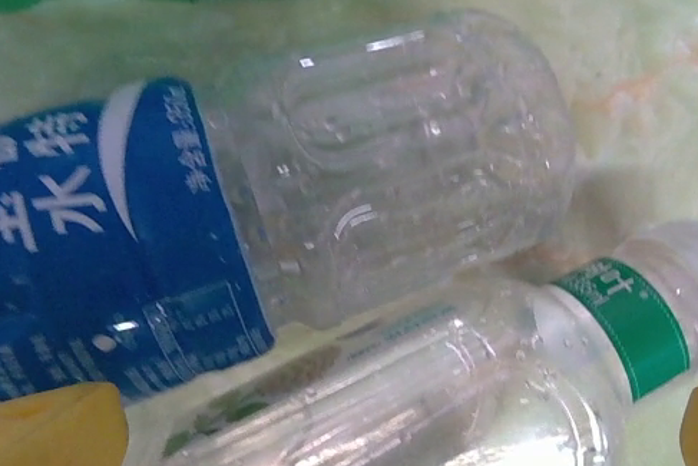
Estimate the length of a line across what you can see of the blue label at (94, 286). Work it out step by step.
True size ≈ 5.4 cm
Edges: (38, 114), (131, 399)
Size in pixels = √((131 - 38)² + (399 - 114)²) = 300 px
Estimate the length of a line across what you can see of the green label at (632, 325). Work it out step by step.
True size ≈ 3.3 cm
Edges: (590, 264), (669, 379)
Size in pixels = √((669 - 590)² + (379 - 264)²) = 140 px
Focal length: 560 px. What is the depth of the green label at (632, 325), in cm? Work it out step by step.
Distance = focal length × true size / size in pixels = 560 × 3.3 / 140 = 13.2 cm
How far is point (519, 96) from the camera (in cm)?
11.9
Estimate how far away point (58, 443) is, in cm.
7.6
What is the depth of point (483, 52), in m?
0.12
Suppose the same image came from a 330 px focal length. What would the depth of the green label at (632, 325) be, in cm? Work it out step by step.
Distance = focal length × true size / size in pixels = 330 × 3.3 / 140 = 7.8 cm
